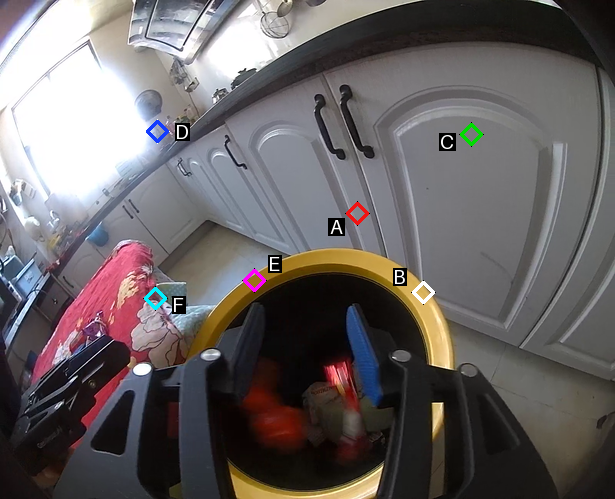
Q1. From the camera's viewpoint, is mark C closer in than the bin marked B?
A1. no

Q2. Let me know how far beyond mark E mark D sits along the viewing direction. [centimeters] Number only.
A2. 137.0

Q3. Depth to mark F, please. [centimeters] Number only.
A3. 28.5

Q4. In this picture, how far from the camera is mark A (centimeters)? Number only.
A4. 49.6

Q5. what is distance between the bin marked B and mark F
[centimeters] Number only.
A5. 33.5

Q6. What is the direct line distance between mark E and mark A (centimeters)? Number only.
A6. 29.5

